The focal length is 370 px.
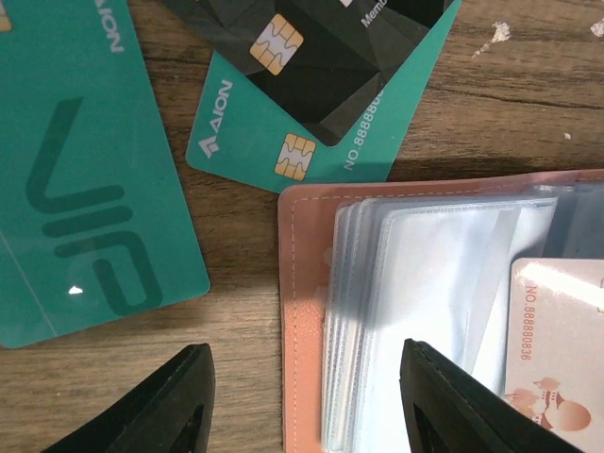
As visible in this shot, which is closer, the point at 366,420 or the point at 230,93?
the point at 230,93

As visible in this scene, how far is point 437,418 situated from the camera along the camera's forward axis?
6.9cm

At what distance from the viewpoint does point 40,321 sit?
9.5cm

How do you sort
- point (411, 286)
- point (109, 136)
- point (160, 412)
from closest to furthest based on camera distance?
1. point (160, 412)
2. point (109, 136)
3. point (411, 286)

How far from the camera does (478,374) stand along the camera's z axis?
0.399 ft

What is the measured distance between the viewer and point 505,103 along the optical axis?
4.24 inches

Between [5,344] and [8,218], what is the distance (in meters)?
0.04

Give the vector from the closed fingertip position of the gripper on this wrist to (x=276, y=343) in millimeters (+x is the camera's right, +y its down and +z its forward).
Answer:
(-10, 2, 23)

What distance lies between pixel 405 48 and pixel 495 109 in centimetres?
3.5

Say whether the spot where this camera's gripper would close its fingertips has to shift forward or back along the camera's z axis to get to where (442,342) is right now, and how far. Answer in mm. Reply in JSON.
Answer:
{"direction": "forward", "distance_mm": 20}

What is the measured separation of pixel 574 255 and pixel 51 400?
0.527 ft

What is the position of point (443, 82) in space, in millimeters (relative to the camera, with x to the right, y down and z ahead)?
(38, -40, 101)

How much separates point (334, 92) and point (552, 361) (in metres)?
0.10

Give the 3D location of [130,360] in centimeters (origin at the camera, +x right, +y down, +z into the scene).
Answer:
(-5.2, 3.8, 10.8)

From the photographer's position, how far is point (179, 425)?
6.9 cm

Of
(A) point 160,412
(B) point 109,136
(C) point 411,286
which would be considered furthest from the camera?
(C) point 411,286

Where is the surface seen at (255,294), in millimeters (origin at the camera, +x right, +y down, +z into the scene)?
(-15, 19, 110)

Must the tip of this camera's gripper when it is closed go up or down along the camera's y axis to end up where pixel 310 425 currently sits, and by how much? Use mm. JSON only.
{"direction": "down", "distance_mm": 35}

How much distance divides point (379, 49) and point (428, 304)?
0.07 m

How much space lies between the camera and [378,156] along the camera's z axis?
10.3 cm

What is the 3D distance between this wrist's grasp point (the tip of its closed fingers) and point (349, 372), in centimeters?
2.7

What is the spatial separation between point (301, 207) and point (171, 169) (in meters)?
0.04

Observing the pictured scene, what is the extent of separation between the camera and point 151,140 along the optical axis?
0.286 ft

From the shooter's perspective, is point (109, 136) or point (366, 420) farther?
point (366, 420)

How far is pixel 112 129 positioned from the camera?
0.08m

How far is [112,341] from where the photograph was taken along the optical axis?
0.10m

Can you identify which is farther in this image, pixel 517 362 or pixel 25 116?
pixel 517 362
